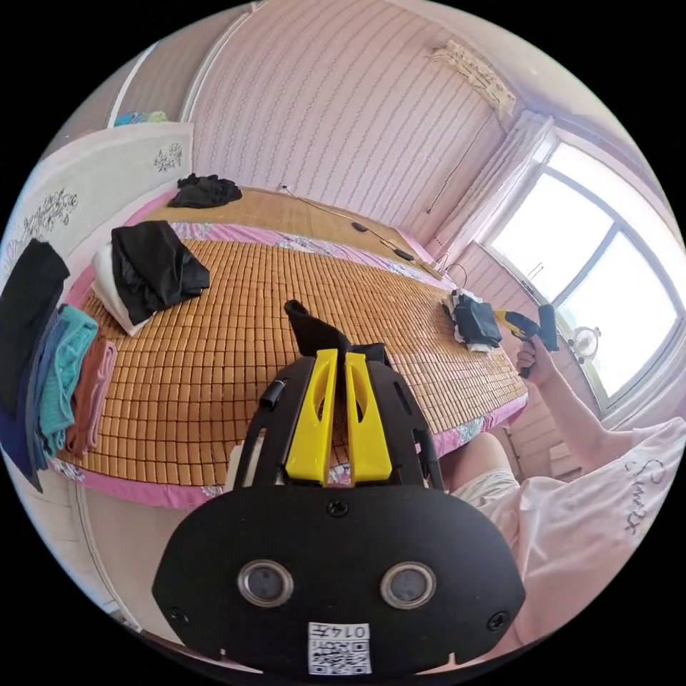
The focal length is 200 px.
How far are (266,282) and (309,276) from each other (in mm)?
178

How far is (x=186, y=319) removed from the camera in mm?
429

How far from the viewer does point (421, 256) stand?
158.8cm

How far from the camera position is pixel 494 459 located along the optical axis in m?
0.46

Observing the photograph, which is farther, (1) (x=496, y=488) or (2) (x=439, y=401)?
(2) (x=439, y=401)

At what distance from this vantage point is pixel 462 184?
5.235 ft

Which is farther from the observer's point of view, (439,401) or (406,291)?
(406,291)

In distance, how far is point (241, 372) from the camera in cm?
41.7

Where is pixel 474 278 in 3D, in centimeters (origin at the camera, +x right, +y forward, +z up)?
(135.0, 180.4, 75.8)

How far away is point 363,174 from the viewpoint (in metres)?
1.45

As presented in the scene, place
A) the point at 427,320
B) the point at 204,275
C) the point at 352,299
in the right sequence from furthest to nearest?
the point at 427,320
the point at 352,299
the point at 204,275

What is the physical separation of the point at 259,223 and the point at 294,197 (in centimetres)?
80.4

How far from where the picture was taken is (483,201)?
1.50m

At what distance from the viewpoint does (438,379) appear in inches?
26.75

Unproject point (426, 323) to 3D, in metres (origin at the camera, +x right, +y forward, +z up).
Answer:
(0.370, 0.889, 0.124)

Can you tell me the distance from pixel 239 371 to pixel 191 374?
0.362 feet

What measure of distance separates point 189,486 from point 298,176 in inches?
82.33

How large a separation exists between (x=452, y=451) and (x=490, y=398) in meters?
0.34

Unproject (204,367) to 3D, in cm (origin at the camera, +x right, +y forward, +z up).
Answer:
(-32.1, 38.3, -3.9)

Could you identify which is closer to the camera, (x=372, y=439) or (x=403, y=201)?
(x=372, y=439)

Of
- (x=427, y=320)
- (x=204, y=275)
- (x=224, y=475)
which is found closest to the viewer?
(x=224, y=475)

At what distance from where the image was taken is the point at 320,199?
5.167 feet

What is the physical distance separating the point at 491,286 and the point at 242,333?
7.117 feet
